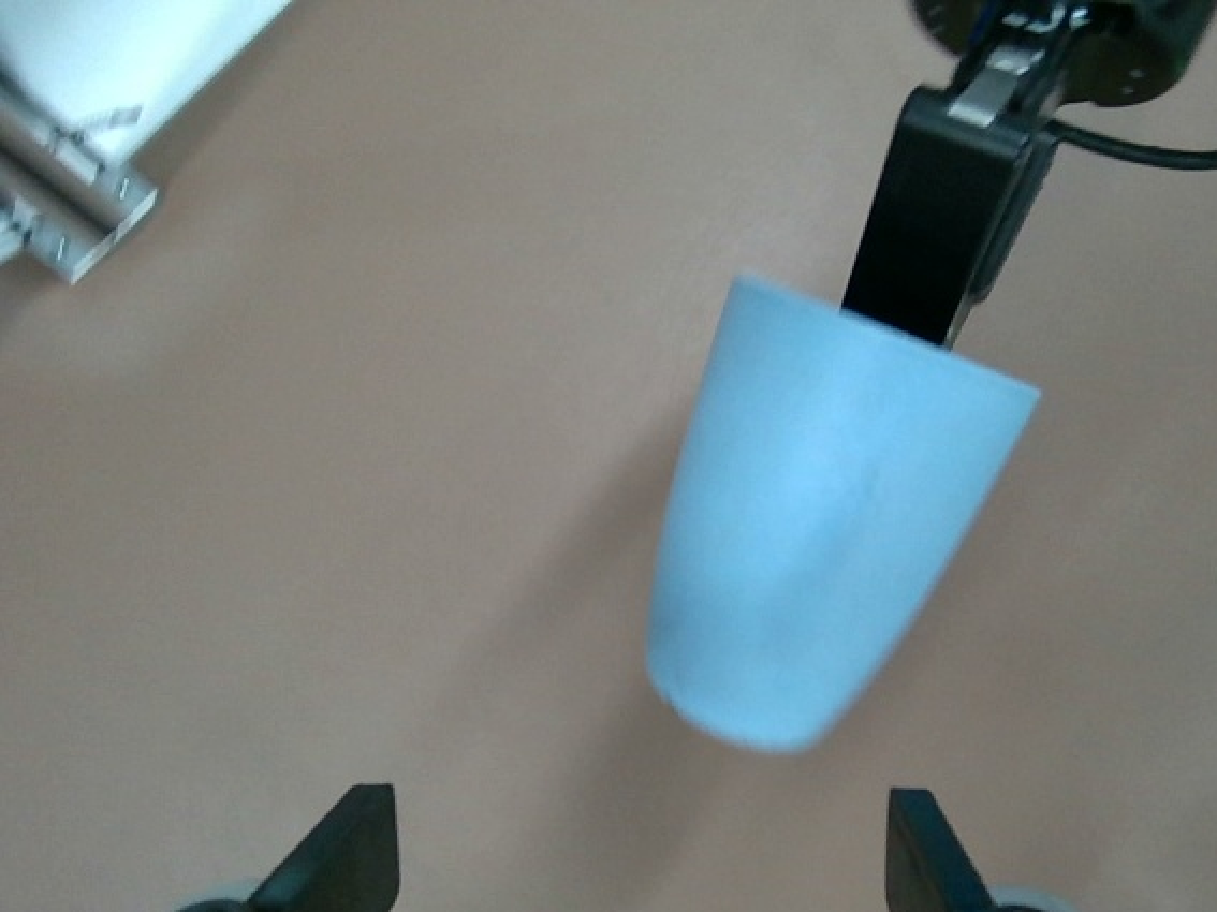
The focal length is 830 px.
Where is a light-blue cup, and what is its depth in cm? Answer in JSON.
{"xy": [846, 445], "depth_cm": 22.3}
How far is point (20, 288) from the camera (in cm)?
55.1
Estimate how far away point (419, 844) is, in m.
0.545
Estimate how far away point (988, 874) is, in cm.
58.4
